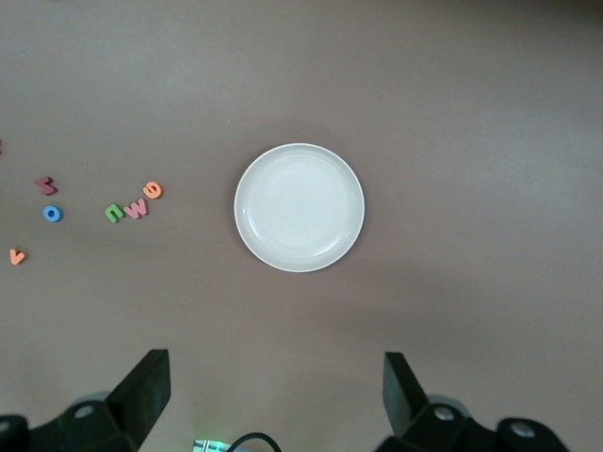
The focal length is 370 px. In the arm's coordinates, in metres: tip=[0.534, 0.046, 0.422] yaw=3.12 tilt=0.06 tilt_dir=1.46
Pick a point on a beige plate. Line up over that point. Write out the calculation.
Beige plate: at (298, 206)
Going straight down, the gripper lands at: (295, 218)
Gap right in the picture ~ 0.005 m
Gap up in the picture ~ 0.018 m
Picture right, in the arm's axes = (cos(yaw), sin(yaw)) = (cos(3.12), sin(3.12)) = (-1.000, 0.022)
Picture up, in the arm's axes = (-sin(yaw), cos(yaw)) = (-0.022, -1.000)
Move = gap right * picture right + gap up * picture up = 0.005 * (-1.000, 0.022) + 0.018 * (-0.022, -1.000) = (-0.005, -0.018) m
Target = tip + move = (0.534, 0.046) + (-0.005, -0.018) = (0.529, 0.028) m
Distance to move = sqrt((-0.005)**2 + (-0.018)**2) = 0.019 m
Lined up before moving (within 0.02 m)? 0.019 < 0.02, so yes
